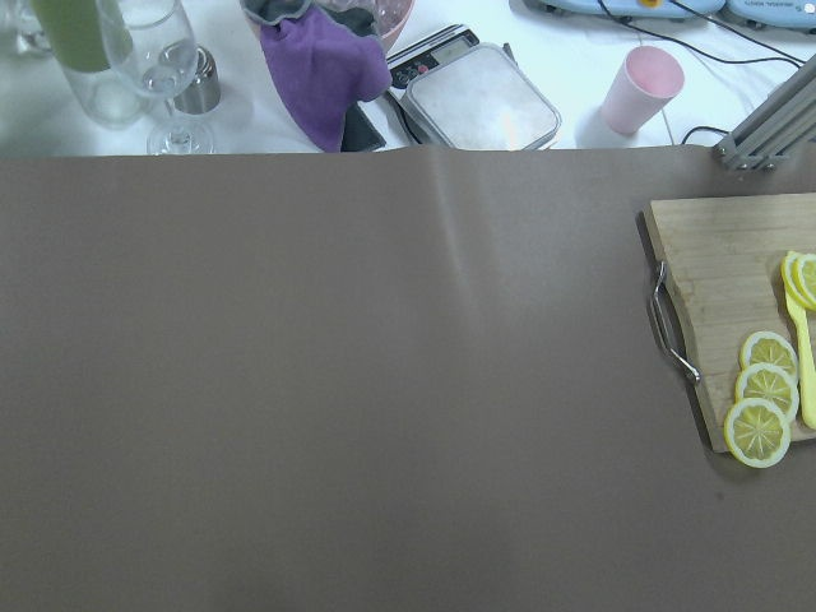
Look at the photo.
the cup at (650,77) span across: 7 cm.
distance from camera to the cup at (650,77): 71 cm.
